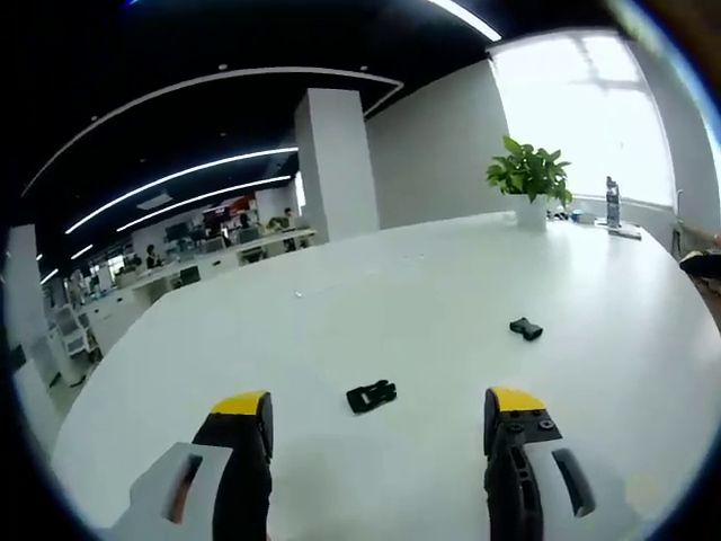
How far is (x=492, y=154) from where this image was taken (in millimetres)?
2026

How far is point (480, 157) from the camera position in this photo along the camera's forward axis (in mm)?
2166

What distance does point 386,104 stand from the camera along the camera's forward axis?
3.056 meters

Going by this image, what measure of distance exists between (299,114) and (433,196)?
217.9 centimetres

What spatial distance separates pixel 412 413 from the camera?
0.118 metres

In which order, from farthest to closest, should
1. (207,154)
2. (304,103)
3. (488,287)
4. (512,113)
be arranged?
(207,154) > (304,103) > (512,113) > (488,287)

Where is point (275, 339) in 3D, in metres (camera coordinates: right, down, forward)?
(-0.096, 0.055, 0.220)

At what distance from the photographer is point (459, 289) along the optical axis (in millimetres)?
281

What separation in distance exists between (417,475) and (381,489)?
17 millimetres

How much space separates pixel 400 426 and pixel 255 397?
7.5 cm

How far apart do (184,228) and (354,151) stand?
12.344ft

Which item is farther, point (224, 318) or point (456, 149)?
point (456, 149)

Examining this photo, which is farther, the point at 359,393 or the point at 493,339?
the point at 493,339

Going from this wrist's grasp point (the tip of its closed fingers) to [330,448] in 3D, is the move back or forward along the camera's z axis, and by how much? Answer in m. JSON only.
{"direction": "back", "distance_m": 0.024}

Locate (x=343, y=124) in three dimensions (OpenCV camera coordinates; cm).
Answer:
(-36.0, -200.0, 249.8)

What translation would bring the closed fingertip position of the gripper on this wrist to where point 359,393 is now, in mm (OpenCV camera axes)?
(-5, 18, 13)

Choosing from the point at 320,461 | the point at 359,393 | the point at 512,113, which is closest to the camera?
the point at 320,461

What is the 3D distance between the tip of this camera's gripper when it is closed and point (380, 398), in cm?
2.1

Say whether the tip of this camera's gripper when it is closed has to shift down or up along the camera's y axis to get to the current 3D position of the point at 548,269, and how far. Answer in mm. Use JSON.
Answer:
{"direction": "up", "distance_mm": 73}

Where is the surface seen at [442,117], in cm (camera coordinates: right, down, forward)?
(88.4, -208.8, 237.3)

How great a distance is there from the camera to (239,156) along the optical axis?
368.1cm

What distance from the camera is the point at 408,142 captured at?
3.006 meters

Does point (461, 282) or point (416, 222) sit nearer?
point (461, 282)

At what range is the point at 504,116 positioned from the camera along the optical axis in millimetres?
1709

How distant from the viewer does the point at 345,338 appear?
20.9 cm

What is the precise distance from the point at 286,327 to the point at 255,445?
19.2 centimetres

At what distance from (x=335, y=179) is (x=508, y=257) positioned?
258.0cm
